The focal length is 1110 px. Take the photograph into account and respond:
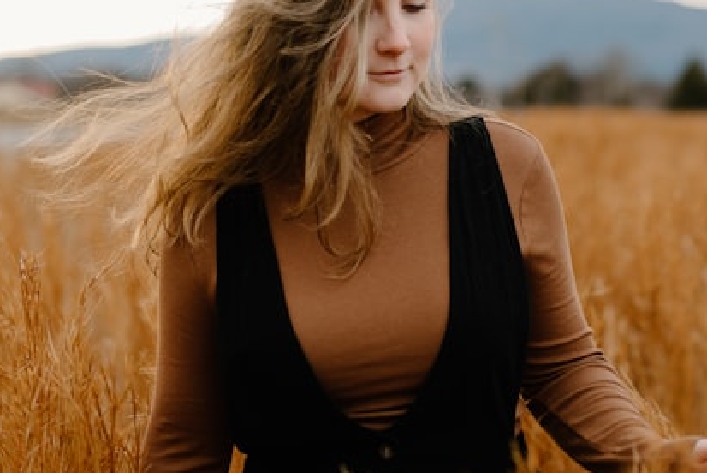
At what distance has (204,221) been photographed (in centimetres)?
175

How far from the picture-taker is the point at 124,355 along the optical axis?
273 centimetres

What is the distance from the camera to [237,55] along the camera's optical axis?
1.76m

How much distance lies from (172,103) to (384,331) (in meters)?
0.57

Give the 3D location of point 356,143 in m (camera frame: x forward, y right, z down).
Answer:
(1.74, 0.01, -0.15)

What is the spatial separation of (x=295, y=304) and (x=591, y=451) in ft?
1.65

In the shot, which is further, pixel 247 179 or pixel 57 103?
pixel 57 103

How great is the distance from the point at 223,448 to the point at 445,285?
45 centimetres

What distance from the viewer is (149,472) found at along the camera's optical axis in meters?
1.78

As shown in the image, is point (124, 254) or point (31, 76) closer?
point (124, 254)

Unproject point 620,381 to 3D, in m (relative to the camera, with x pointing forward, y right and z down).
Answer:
(1.77, 0.43, 0.23)

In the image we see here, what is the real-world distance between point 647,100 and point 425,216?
6092 cm

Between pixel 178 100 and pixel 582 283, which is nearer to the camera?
pixel 178 100

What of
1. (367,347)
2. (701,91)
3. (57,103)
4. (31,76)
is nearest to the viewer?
(367,347)

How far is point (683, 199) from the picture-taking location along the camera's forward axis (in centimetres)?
442

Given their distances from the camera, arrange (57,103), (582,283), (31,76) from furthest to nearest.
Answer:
(31,76)
(582,283)
(57,103)

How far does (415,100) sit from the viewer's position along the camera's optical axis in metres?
1.80

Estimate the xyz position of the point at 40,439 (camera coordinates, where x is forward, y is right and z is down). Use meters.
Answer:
(1.79, -0.47, 0.30)

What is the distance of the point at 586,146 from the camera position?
27.8ft

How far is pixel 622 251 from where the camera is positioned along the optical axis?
3192mm

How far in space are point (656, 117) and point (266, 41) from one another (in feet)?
50.4

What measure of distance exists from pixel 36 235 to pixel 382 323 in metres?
4.28

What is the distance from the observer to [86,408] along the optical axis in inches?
72.6
